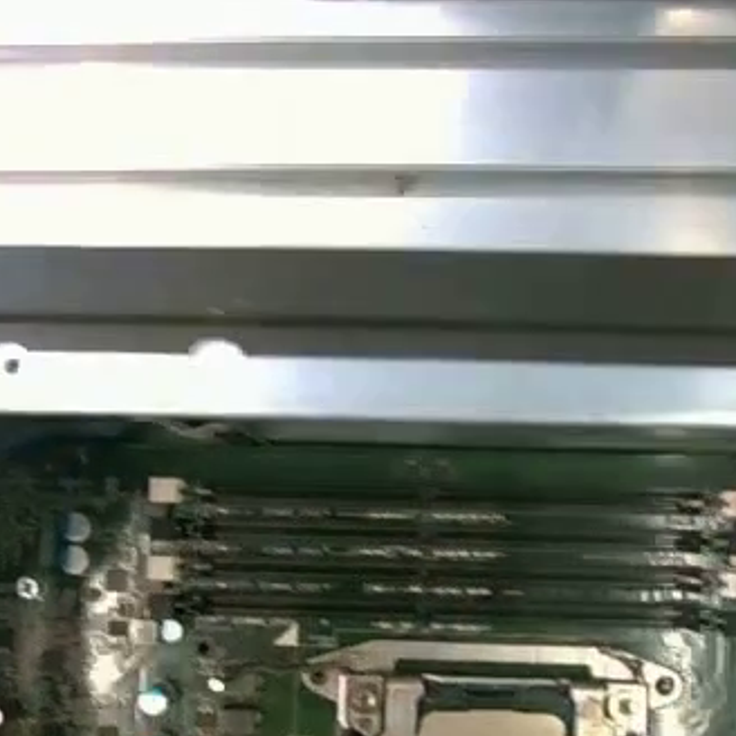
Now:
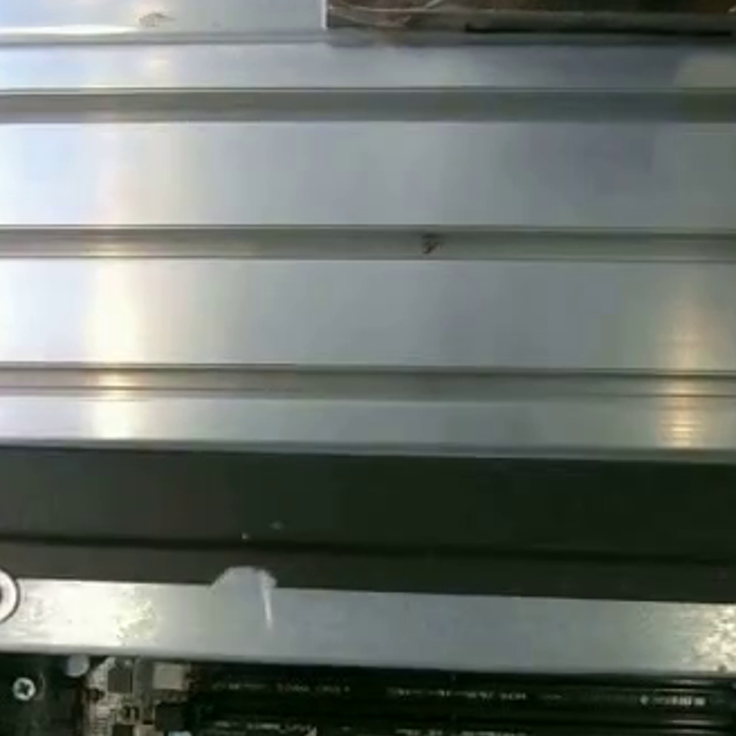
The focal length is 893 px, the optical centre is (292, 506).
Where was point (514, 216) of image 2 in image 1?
[482, 157]
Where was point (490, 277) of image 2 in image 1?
[460, 213]
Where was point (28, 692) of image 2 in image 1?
[31, 591]
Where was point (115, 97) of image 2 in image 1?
[111, 47]
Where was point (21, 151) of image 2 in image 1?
[23, 97]
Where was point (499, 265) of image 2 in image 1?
[468, 203]
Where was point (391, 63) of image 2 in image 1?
[368, 15]
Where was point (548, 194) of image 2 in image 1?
[514, 136]
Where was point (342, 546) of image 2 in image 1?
[291, 321]
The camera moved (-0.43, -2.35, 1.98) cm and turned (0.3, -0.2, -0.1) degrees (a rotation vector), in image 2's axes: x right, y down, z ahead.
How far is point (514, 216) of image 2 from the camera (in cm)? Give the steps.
Same point in image 1: (482, 157)
Lens distortion: small
Corrected for the turn = (482, 157) rotated by (-0.3, 0.2, 0.1) degrees = (485, 162)
Parallax in y = 162 − 216 = -54 px
Pixels from centre = 162 − 506 = -344 px
Depth = (focal length × move down − pixels from centre × move ahead) / parallax = (893 × (-2.35) − (-344) × 1.98) / (-54) = (-2098.55 − (-681.12)) / (-54) = -1417.43 / (-54) = 26.2 cm
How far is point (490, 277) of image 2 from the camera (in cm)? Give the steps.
Same point in image 1: (460, 213)
Lens distortion: small
Corrected for the turn = (460, 213) rotated by (-0.3, 0.2, 0.1) degrees = (463, 218)
Parallax in y = 218 − 277 = -59 px
Pixels from centre = 218 − 506 = -288 px
Depth = (focal length × move down − pixels from centre × move ahead) / parallax = (893 × (-2.35) − (-288) × 1.98) / (-59) = (-2098.55 − (-570.24)) / (-59) = -1528.31 / (-59) = 25.9 cm
